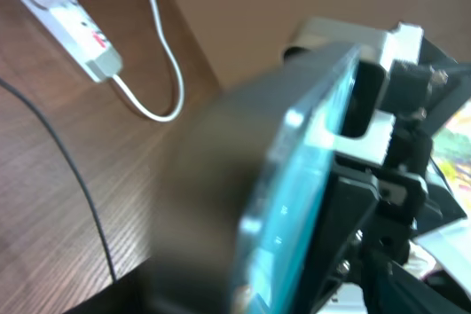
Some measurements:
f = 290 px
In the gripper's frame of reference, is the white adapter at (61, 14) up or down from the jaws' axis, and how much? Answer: Offset is 8.0 cm up.
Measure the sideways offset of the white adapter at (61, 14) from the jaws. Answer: Should be 27.3 cm left.
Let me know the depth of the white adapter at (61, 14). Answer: The depth is 36.1 cm.
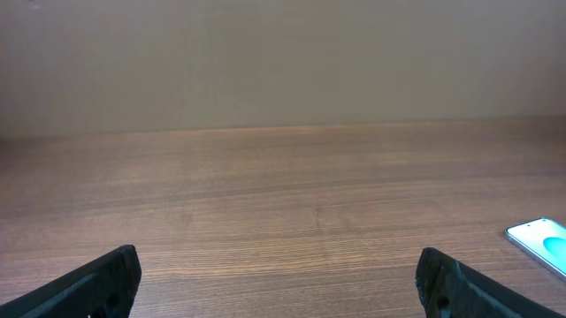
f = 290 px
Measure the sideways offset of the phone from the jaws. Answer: Should be 29.4 cm right.
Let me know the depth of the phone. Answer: The depth is 32.7 cm.
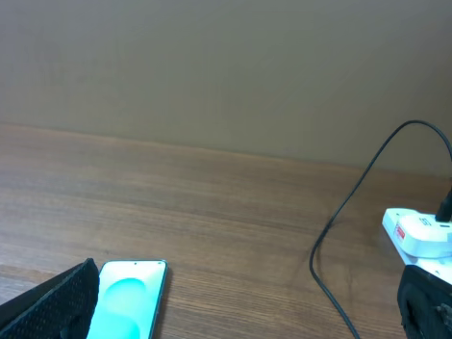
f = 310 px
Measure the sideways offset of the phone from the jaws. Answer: Should be 11.1 cm left.
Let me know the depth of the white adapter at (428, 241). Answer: The depth is 33.5 cm.
